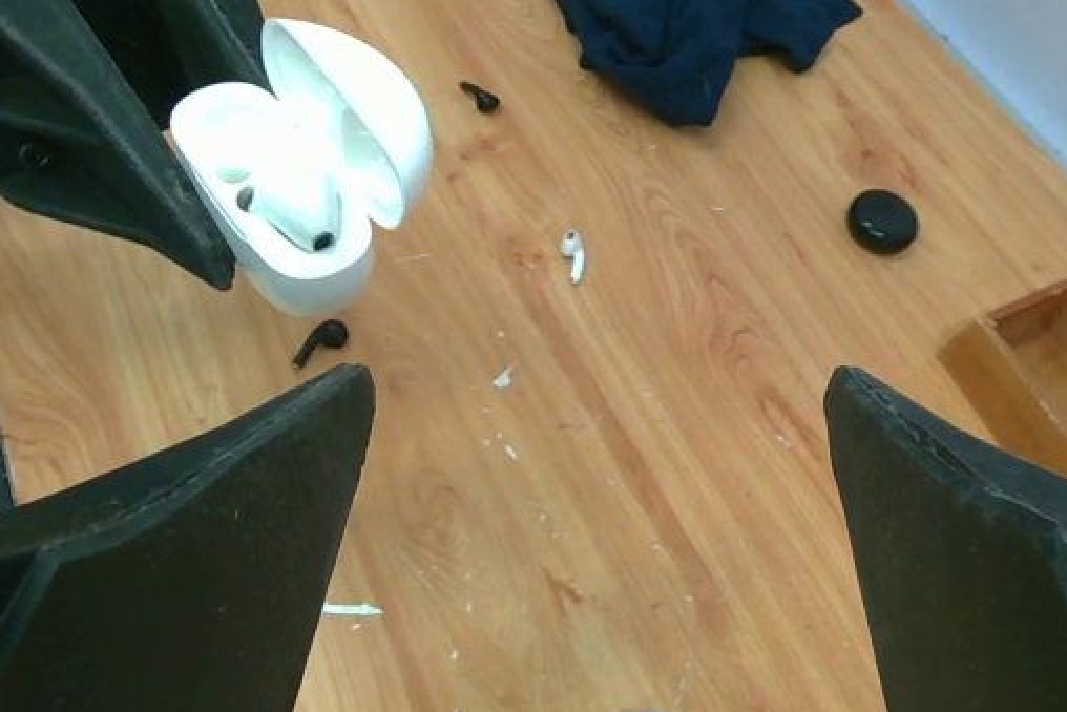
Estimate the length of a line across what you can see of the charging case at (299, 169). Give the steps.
Real size ≈ 4.3 cm
Opposite edges: (228, 236), (402, 74)
Size in the image = sqrt((402 - 228)^2 + (236 - 74)^2) = 238 px
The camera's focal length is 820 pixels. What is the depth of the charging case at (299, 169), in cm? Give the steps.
Depth = focal length * real size / size in the image = 820 * 4.3 / 238 = 14.8 cm
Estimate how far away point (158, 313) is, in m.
0.43
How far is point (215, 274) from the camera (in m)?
0.16
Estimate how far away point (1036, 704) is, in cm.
7.4
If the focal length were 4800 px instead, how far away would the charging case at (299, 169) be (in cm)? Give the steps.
Depth = focal length * real size / size in the image = 4800 * 4.3 / 238 = 86.7 cm
